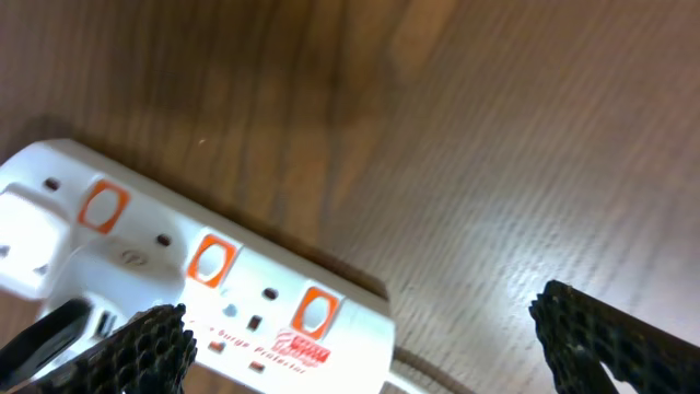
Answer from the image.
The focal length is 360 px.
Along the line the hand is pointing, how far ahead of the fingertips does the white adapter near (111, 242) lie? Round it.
Approximately 5 centimeters
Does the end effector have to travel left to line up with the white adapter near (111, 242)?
Yes
